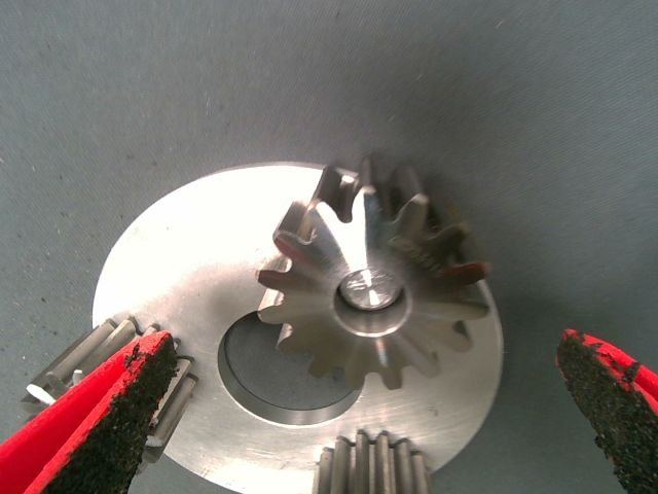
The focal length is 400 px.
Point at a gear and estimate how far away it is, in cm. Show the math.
Pixel: (375, 287)
Edges: (295, 203), (437, 360)
Apparent span = √((437 − 295)² + (360 − 203)²) = 212 px
Actual span ≈ 4.8 cm
Depth = focal length × actual span ÷ apparent span = 400 × 4.8 ÷ 212 = 9.1 cm
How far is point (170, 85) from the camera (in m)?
0.103
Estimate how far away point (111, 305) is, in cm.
12.1
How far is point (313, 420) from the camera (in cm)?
13.8
